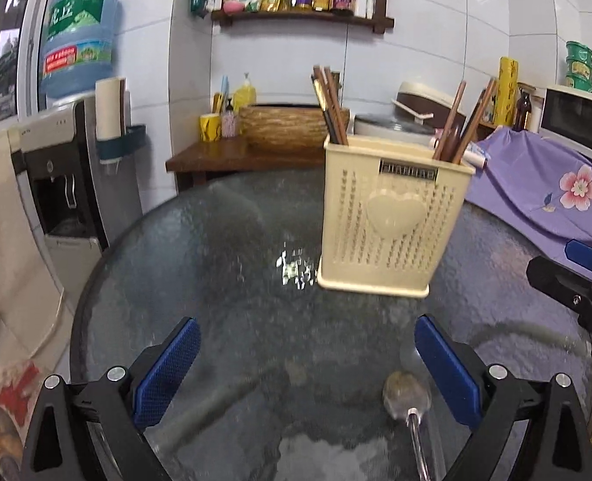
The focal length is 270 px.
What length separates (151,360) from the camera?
7.2cm

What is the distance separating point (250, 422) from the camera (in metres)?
0.17

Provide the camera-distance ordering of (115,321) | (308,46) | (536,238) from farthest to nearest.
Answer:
(308,46)
(536,238)
(115,321)

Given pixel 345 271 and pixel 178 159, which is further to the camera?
pixel 178 159

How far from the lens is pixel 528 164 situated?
0.67 m

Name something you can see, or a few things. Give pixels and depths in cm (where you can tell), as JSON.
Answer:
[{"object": "cream perforated holder", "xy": [394, 218], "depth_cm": 23.7}, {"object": "metal spoon", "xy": [409, 405], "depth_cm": 16.5}, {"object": "round glass tabletop", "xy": [230, 261]}]

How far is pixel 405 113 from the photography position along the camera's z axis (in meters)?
0.86

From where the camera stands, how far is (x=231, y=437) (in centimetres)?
15.2

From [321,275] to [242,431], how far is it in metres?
0.19

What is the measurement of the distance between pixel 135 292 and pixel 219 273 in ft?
0.36

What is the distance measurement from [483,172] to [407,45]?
70.6 cm

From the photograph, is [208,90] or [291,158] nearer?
[291,158]

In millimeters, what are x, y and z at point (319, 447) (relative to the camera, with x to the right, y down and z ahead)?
(15, 148, 149)

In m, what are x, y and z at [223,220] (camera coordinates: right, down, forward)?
(-0.119, -0.032, 0.426)

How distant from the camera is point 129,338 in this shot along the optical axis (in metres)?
0.22

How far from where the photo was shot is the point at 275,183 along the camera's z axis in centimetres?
58.4

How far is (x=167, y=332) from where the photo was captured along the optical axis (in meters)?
0.23

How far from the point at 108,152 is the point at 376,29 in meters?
1.11
